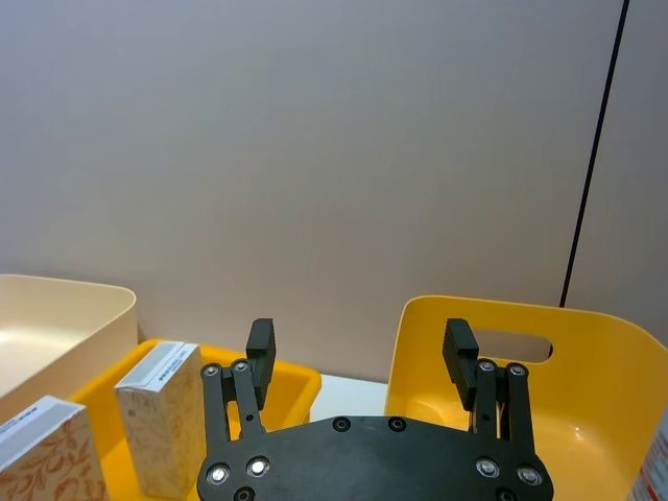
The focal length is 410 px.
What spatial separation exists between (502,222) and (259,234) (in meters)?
0.239

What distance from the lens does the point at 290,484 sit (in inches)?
4.12

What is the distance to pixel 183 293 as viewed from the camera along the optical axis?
0.477 meters

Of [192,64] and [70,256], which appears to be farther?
[70,256]

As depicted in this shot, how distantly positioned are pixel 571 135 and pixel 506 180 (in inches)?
2.41

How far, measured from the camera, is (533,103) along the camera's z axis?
0.340 m

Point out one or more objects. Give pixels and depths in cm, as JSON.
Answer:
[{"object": "cartons", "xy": [158, 419], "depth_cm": 27.9}]

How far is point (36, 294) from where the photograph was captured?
0.505 m

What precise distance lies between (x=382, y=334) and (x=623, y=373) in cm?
21.8

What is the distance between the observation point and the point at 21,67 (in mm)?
428

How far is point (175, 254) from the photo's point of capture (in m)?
0.462

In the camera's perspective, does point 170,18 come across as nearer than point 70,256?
Yes

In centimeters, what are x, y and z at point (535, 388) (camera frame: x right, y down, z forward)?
(19.5, 13.5, 39.6)

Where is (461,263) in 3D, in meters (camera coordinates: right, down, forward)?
(0.122, 0.013, 0.396)

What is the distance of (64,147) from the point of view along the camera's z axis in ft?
1.472

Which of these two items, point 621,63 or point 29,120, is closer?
point 621,63

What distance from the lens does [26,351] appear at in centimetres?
48.5

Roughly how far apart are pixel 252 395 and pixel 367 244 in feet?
0.931
